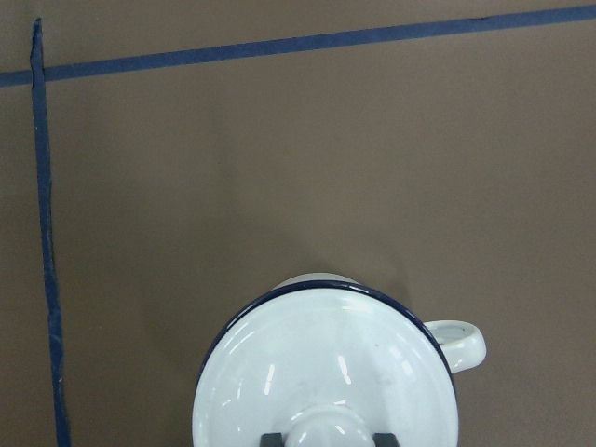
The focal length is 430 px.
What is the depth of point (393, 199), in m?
0.286
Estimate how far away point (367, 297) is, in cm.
17.7
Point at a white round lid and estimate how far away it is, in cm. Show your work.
Pixel: (315, 345)
Edge pixels: (204, 364), (445, 364)
Apparent span = 445 - 204 = 241 px
Real span ≈ 10.1 cm
Distance from the camera = focal length * real span / apparent span = 430 * 10.1 / 241 = 18.0 cm
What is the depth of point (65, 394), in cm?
29.1
